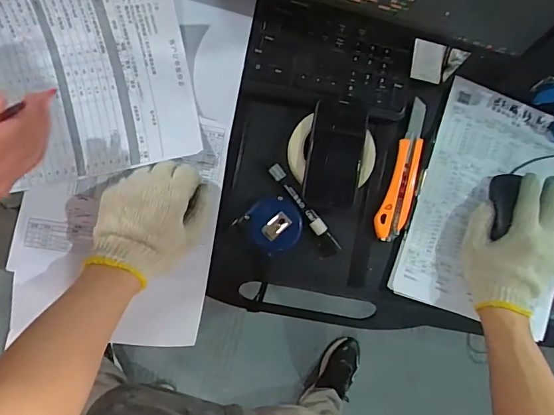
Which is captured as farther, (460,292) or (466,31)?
(460,292)

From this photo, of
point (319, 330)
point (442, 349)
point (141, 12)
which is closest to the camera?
point (141, 12)

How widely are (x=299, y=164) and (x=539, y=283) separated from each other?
31.5 cm

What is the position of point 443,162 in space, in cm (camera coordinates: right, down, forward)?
(21.4, -5.9, 57.7)

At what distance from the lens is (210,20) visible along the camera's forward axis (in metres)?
0.532

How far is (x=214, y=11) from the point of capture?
0.534 metres

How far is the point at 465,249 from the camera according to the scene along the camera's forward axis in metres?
0.557

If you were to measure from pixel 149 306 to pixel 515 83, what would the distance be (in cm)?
53.0

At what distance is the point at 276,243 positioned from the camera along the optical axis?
1.722 ft

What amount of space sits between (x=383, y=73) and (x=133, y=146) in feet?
1.041

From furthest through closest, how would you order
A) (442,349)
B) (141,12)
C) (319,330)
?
(319,330), (442,349), (141,12)

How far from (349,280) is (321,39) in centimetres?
30.2

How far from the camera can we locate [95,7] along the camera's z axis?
0.481 metres

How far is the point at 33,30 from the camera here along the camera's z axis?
486mm

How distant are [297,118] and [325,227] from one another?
13.9cm

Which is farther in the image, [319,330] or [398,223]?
[319,330]

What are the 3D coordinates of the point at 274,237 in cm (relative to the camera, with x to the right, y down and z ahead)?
(-0.3, 3.5, 52.1)

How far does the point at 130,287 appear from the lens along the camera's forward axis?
45.4cm

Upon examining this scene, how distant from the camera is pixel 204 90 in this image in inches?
20.98

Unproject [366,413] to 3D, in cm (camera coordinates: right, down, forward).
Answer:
(30.9, 71.3, 154.7)

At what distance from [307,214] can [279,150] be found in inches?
3.42

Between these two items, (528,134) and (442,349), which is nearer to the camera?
(528,134)

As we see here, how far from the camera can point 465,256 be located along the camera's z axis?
21.96 inches
